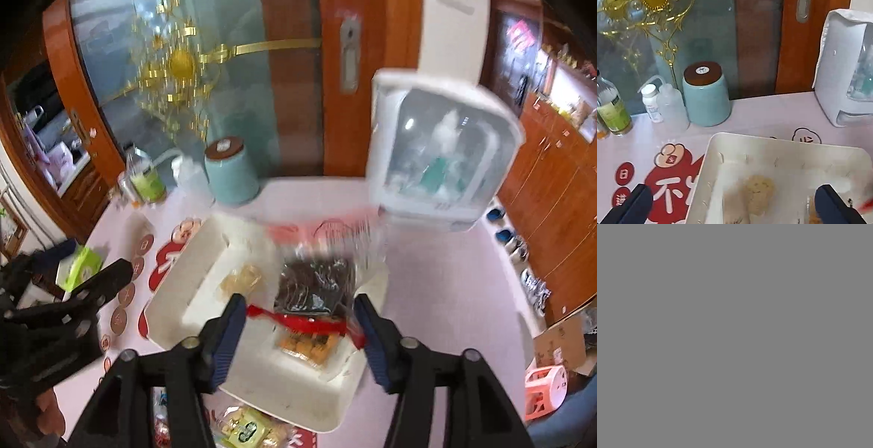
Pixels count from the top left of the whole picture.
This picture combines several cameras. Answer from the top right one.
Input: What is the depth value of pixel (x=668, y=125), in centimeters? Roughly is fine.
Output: Somewhere near 47 centimeters.
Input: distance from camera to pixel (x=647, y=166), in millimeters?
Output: Looks like 413 millimeters.
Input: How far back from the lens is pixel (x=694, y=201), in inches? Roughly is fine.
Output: Roughly 11 inches from the viewpoint.
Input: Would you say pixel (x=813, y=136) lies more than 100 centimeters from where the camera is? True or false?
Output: false
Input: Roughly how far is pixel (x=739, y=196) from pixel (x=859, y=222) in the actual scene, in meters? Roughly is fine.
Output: It's about 0.29 meters.
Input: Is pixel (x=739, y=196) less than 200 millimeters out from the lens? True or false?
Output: false
